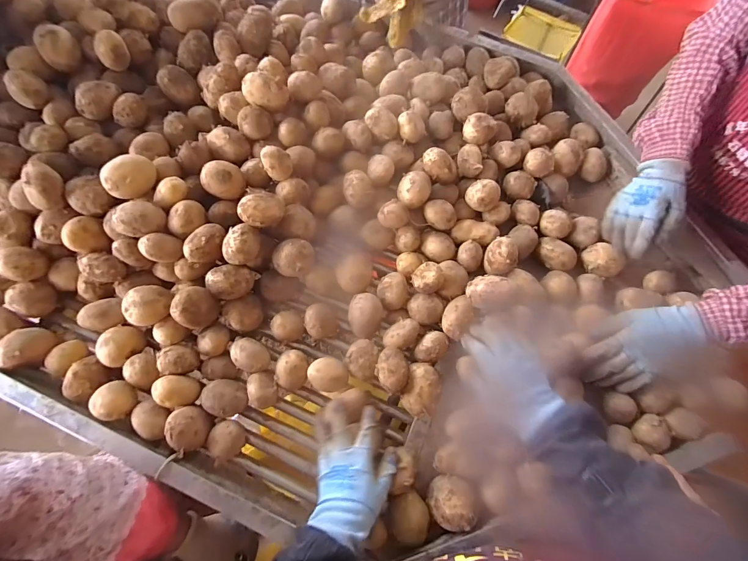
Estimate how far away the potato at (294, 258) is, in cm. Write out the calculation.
Edges: (271, 258), (316, 258)
Physical size ≈ 7.2 cm
Size in the image = 316 - 271 = 45 px
Focal length ≈ 350 px
Distance = focal length × physical size / size in the image = 350 × 7.2 / 45 = 56.0 cm
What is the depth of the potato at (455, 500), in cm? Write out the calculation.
Edges: (452, 475), (452, 532)
Physical size ≈ 7.9 cm
Size in the image = 532 - 475 = 57 px
Distance = focal length × physical size / size in the image = 350 × 7.9 / 57 = 48.5 cm
